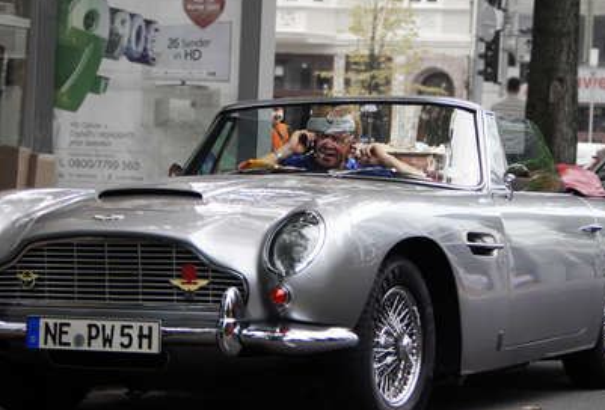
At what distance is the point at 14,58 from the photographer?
1618 cm

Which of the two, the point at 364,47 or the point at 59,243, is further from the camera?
the point at 364,47

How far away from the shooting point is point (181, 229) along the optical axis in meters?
5.28

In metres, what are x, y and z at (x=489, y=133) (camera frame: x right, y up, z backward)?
(0.90, 0.35, -6.79)

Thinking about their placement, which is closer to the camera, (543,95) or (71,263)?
(71,263)

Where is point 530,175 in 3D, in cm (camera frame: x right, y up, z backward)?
(113, 15, -701)

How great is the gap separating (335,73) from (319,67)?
68.2 inches

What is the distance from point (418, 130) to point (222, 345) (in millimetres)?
1907

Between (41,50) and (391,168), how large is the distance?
5176mm

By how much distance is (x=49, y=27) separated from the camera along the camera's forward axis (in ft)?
35.7

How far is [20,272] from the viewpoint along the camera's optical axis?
5.49m

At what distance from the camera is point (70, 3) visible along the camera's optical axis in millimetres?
10889

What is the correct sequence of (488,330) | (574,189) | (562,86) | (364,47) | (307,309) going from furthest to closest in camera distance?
(364,47) > (562,86) > (574,189) > (488,330) > (307,309)

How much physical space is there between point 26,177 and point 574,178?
4.05 m

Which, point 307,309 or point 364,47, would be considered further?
point 364,47

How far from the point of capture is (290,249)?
5.22 metres

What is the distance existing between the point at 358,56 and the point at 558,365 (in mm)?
36134

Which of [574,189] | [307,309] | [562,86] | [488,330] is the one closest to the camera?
[307,309]

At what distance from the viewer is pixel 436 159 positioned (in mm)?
6534

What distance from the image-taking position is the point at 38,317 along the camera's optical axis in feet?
17.7

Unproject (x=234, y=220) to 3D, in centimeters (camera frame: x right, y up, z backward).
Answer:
(-26, -6, -538)

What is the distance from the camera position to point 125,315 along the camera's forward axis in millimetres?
5304

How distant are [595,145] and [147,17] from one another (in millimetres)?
26075
